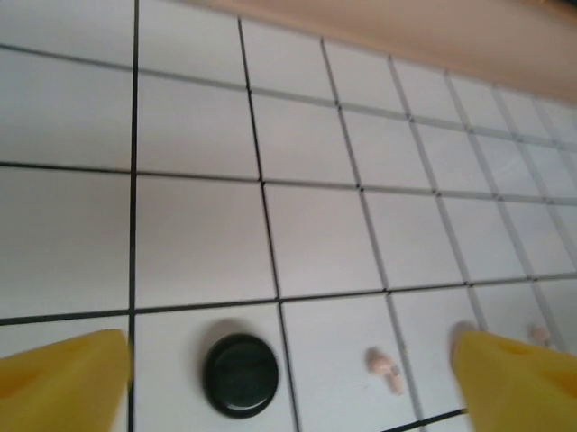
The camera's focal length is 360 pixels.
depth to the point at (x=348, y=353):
26.7 cm
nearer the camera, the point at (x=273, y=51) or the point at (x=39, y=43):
the point at (x=39, y=43)
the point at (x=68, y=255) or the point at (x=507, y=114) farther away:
the point at (x=507, y=114)
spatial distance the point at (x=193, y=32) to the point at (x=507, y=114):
45.2 cm
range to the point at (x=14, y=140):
23.6 cm
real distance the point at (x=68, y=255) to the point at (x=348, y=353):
20.4 cm
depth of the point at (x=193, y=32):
34.2 cm
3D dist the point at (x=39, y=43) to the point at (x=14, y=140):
9.1 cm
